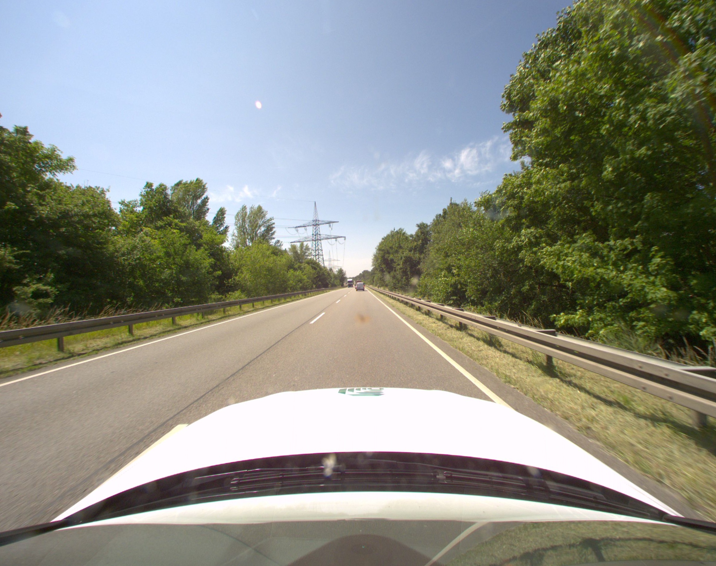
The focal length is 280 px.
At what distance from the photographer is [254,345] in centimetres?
709

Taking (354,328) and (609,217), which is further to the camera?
(354,328)

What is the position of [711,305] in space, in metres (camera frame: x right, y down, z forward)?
(7.19, 0.45, 5.71)

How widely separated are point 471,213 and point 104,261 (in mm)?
18189

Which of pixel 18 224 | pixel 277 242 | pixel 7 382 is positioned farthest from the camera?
pixel 277 242

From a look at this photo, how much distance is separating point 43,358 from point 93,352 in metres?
0.79

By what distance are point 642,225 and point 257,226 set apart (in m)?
58.5

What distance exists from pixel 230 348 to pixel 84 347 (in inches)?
160

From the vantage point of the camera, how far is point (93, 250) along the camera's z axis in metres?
12.7

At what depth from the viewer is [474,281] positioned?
15241mm

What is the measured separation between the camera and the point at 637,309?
22.3ft

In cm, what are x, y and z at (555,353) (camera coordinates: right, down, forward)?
(271, 95, 384)

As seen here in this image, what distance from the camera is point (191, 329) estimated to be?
9.97m

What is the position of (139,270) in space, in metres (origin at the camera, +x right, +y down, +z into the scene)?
(-12.62, -0.72, 16.12)

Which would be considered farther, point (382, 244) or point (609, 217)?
point (382, 244)

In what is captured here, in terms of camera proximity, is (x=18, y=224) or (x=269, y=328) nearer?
(x=269, y=328)

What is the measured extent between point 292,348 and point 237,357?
120 cm

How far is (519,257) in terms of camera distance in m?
10.8

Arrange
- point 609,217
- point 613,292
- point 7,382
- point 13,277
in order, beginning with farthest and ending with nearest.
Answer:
1. point 13,277
2. point 613,292
3. point 609,217
4. point 7,382

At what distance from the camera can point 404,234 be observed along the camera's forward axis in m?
54.7

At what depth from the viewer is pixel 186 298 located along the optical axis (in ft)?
56.9

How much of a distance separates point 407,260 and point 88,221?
30.1m

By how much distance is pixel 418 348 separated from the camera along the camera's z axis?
6.43 meters
